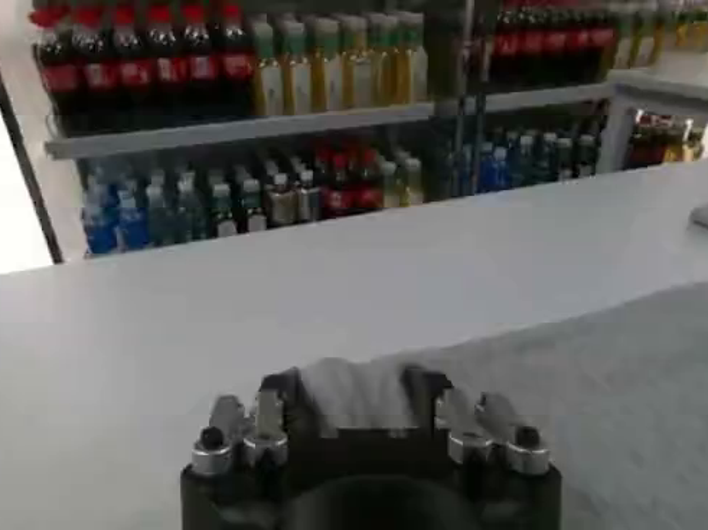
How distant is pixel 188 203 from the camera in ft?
3.336

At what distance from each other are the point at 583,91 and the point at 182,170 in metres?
0.963

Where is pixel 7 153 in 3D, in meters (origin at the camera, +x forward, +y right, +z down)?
(1.485, -1.131, -0.366)

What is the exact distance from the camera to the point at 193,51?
36.41 inches

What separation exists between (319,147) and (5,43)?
655 millimetres

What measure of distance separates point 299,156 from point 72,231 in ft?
1.789

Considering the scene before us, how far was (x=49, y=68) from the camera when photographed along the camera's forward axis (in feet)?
2.826

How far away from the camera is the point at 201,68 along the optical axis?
926mm

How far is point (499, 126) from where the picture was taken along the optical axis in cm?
129.0

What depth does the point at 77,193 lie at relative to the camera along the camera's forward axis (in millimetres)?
1049

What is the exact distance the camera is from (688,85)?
3.228ft

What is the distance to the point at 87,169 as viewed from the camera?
3.489 feet

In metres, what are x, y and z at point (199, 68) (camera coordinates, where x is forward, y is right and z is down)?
(0.925, -0.305, -0.389)
